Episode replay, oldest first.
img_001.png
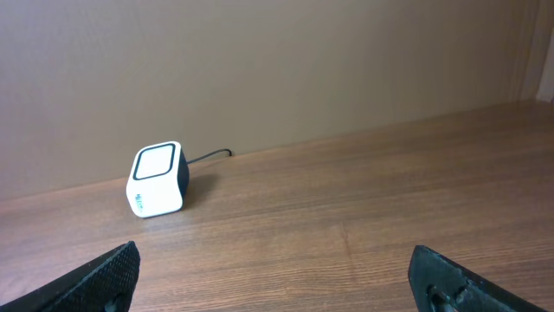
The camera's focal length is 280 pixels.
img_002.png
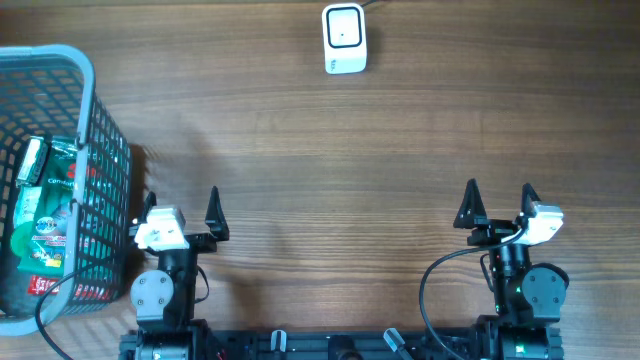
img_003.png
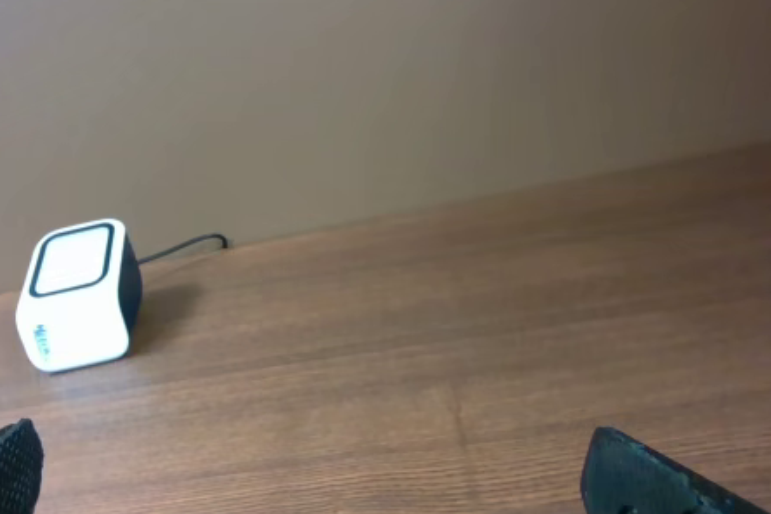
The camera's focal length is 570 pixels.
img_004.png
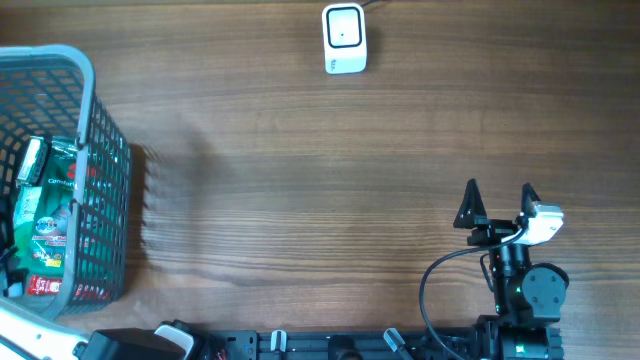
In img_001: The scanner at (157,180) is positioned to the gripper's left.
